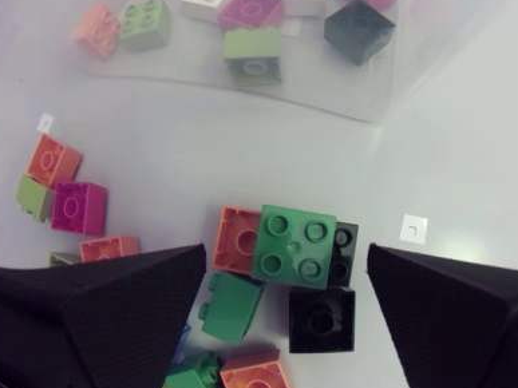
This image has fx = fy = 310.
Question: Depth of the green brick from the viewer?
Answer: 4.8 inches

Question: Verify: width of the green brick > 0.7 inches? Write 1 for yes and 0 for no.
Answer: 1

